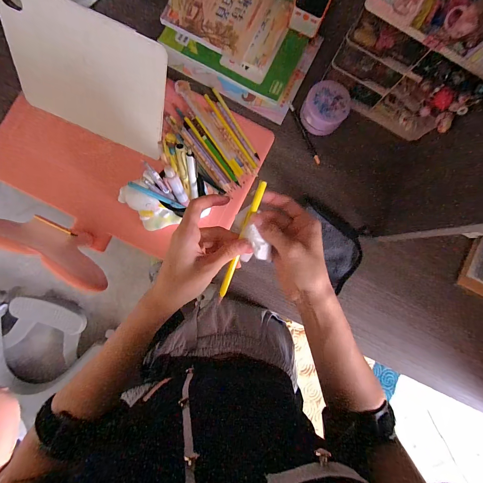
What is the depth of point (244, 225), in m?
0.271
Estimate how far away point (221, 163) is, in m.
0.502
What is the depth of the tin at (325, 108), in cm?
51.7
